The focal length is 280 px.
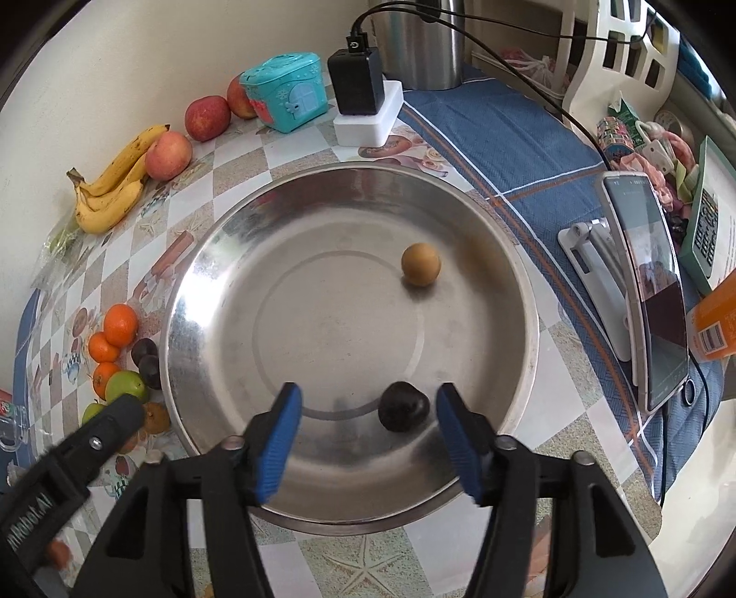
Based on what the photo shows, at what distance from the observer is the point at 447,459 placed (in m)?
0.125

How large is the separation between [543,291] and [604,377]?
0.075 meters

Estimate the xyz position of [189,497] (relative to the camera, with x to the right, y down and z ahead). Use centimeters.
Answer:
(-5.4, 5.5, 6.0)

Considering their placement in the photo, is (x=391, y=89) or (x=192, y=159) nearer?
(x=391, y=89)

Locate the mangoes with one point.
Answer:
[127,387]

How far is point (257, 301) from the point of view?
0.625 ft

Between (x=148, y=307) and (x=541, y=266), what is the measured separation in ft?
1.092

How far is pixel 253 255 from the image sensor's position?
0.202m

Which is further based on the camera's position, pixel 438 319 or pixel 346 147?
pixel 346 147

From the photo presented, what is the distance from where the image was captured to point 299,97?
9.20 inches

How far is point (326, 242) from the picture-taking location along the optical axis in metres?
0.199

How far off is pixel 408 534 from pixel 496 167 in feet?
0.939

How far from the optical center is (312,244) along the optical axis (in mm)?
200

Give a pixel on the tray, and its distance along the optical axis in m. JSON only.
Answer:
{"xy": [211, 258], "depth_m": 0.184}

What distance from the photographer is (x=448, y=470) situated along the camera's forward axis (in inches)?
4.58

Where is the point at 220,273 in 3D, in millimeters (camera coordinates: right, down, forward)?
(-110, -32, 191)

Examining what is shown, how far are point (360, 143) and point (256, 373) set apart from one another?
0.224 m

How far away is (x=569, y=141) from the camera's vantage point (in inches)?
8.56

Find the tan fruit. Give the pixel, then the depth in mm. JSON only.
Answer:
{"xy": [421, 265], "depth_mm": 162}
